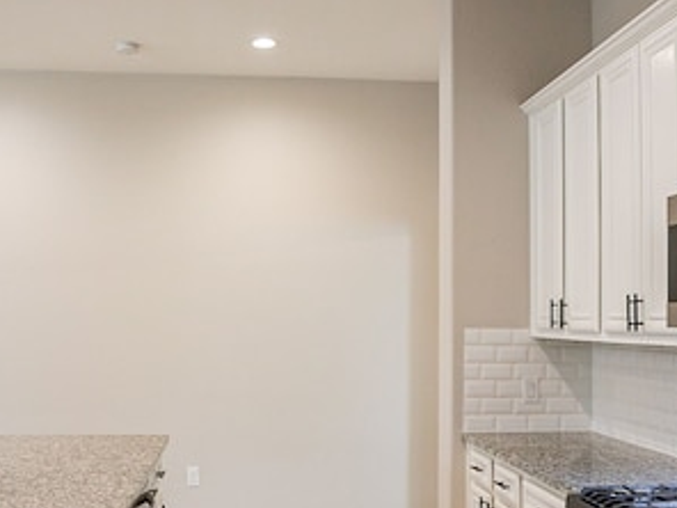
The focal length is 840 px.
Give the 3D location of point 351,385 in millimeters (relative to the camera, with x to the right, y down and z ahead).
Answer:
(83, 857, 5398)

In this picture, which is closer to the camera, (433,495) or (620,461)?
(620,461)

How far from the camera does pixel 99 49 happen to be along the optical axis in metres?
4.98

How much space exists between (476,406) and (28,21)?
303 centimetres

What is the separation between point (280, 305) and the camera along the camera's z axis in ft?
17.8

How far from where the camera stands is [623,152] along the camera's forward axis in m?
2.98

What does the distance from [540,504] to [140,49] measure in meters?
3.52

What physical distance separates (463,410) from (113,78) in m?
3.18

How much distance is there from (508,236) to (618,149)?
2.93 feet

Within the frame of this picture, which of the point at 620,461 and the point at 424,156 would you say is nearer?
the point at 620,461

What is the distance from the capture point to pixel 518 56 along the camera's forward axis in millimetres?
3957

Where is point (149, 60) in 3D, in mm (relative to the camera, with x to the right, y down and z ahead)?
(-1127, -1142, 5186)

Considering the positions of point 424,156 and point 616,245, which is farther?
point 424,156

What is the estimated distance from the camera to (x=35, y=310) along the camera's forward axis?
5272mm

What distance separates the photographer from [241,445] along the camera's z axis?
5307 millimetres

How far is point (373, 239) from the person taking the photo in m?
5.49

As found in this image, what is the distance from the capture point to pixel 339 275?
5.45 m

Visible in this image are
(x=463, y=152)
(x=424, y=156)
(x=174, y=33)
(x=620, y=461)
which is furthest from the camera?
(x=424, y=156)

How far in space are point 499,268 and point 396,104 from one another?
2082 millimetres

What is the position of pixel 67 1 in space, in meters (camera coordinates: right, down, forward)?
(-1.32, -1.22, 4.25)

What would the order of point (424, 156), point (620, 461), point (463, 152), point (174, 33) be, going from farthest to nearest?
point (424, 156) → point (174, 33) → point (463, 152) → point (620, 461)

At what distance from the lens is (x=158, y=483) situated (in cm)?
318

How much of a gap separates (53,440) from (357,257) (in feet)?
8.44
